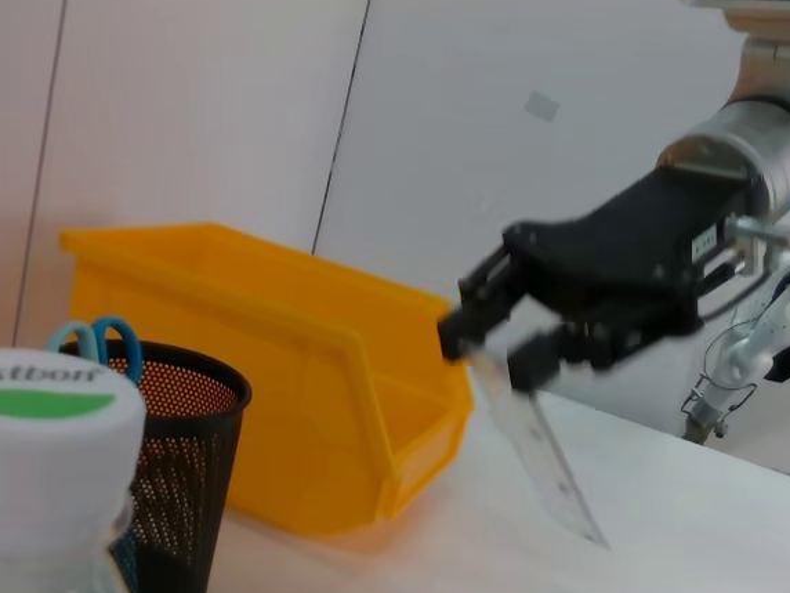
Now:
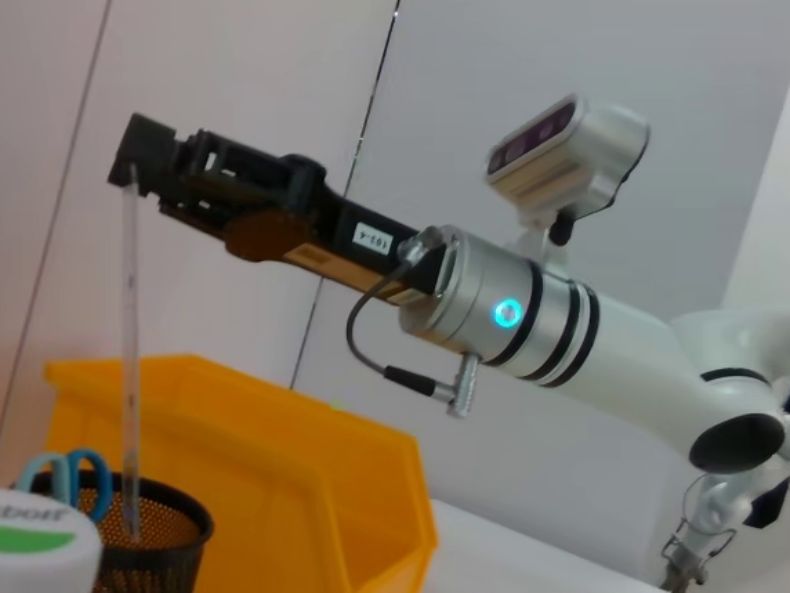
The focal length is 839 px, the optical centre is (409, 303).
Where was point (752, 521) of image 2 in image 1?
[772, 376]
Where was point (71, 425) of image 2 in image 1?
[93, 295]
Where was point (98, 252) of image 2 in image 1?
[104, 114]
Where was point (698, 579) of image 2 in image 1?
[718, 433]
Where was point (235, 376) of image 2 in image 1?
[258, 243]
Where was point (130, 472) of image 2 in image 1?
[159, 340]
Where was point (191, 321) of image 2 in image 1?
[207, 188]
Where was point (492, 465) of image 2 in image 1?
[520, 327]
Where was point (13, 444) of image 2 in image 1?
[36, 318]
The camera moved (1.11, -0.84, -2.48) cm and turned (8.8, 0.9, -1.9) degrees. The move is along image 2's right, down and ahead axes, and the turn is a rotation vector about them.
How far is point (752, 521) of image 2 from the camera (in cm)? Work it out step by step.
Same point in image 1: (772, 376)
Lens distortion: small
Corrected for the turn = (772, 376) rotated by (-8.8, -0.9, 1.9) degrees = (761, 520)
Disparity in x = 761 - 752 = 9 px, too small to triangulate
Depth by eye ≈ 185.3 cm
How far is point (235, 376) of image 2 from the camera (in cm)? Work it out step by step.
Same point in image 1: (258, 243)
Lens distortion: small
Corrected for the turn = (258, 243) rotated by (-8.8, -0.9, 1.9) degrees = (244, 367)
Disparity in x = 244 - 235 = 9 px, too small to triangulate
Depth by eye ≈ 57.9 cm
